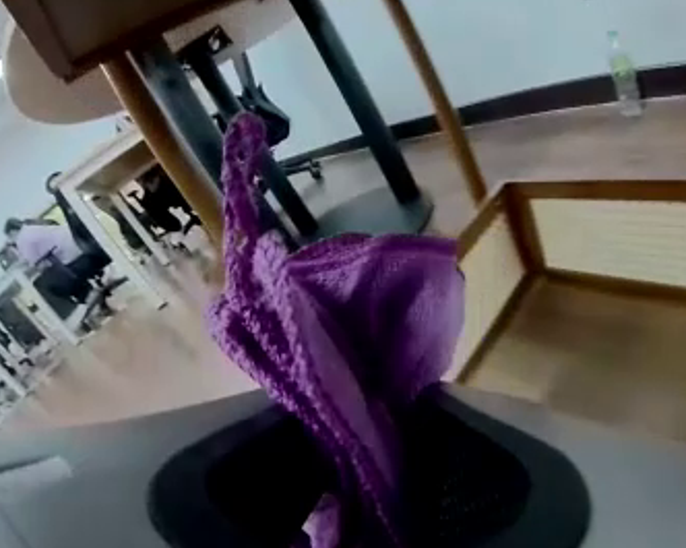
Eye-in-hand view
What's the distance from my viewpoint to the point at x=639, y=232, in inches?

That's 8.5 in.

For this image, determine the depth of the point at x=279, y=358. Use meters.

Around 0.083 m.

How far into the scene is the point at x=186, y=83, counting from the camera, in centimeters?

53.5 cm or so.

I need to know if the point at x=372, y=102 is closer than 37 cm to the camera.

No.

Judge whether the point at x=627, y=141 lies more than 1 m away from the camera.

No.

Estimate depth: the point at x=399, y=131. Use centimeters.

155.2 cm.

